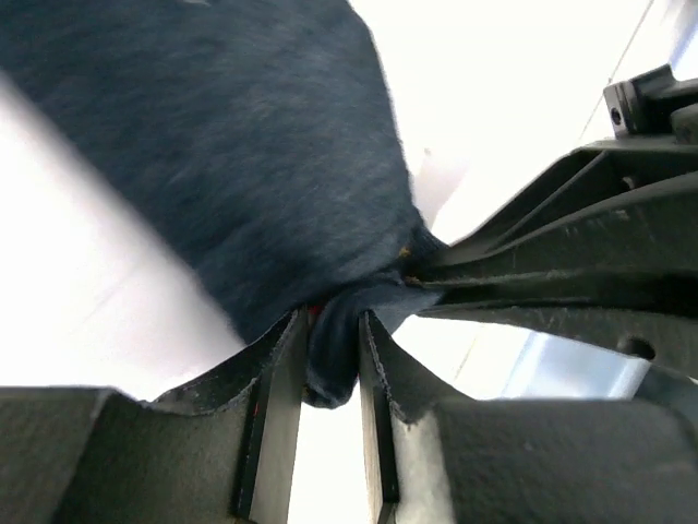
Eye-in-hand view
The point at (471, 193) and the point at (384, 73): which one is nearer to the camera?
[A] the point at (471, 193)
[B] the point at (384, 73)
[B]
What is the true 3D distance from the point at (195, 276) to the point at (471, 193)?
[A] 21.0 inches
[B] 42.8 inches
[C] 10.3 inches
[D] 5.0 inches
[D]
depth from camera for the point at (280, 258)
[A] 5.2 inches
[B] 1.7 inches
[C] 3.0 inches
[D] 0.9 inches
[A]
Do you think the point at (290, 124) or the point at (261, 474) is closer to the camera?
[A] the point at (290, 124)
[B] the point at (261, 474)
[B]
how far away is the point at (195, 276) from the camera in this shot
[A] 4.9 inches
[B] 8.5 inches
[A]
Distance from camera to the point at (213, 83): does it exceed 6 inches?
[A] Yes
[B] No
[B]
